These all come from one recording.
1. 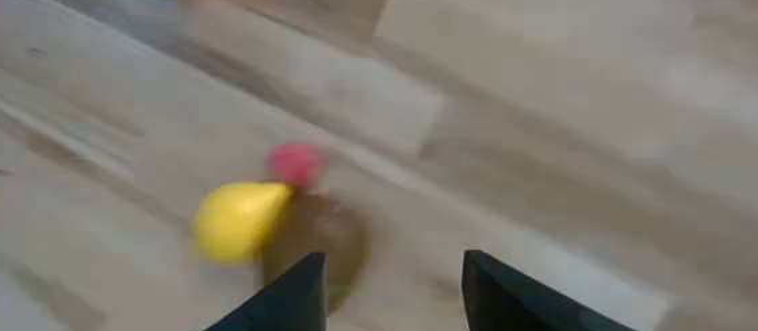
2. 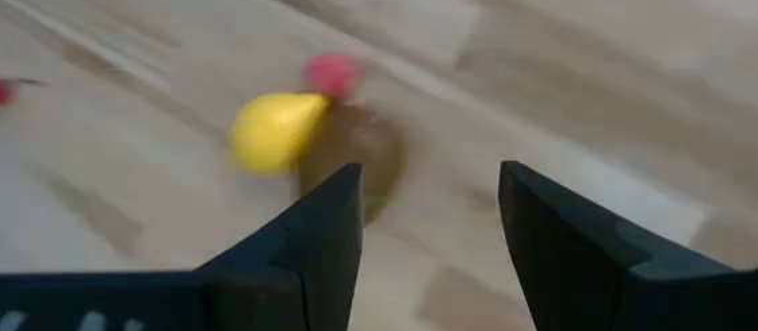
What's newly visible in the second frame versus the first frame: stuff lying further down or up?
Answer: Down.
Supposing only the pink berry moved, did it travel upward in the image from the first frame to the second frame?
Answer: Yes.
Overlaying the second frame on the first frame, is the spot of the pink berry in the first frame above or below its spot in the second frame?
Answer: Below.
